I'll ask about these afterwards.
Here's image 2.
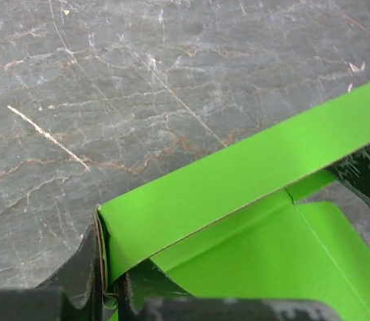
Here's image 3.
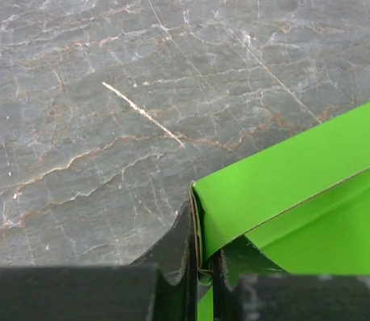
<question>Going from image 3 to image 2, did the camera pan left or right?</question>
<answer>right</answer>
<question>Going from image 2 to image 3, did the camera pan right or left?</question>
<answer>left</answer>
